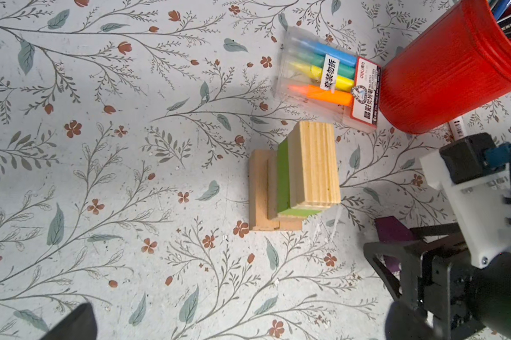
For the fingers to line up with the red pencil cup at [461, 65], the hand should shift 22.8cm to the right.
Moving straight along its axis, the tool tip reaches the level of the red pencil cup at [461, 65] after 24.0cm.
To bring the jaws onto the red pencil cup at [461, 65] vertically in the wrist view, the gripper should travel 2.9cm up.
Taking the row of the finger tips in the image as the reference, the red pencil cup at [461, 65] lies above it.
